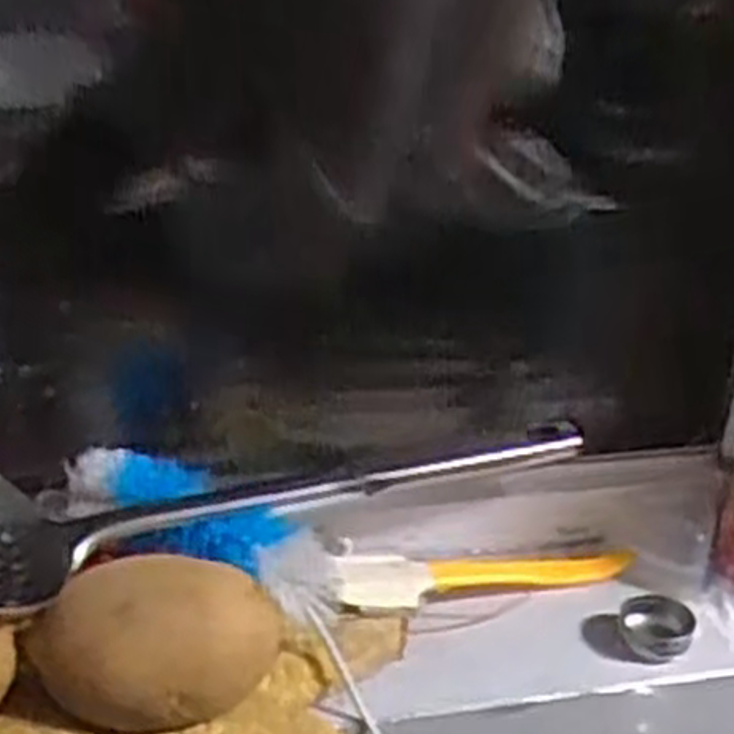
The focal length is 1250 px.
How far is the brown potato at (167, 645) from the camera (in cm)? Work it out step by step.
Edge pixels: (20, 645), (281, 645)
True size ≈ 11.2 cm
Apparent size = 281 − 20 = 261 px
Distance = focal length × true size ÷ apparent size = 1250 × 11.2 ÷ 261 = 53.6 cm
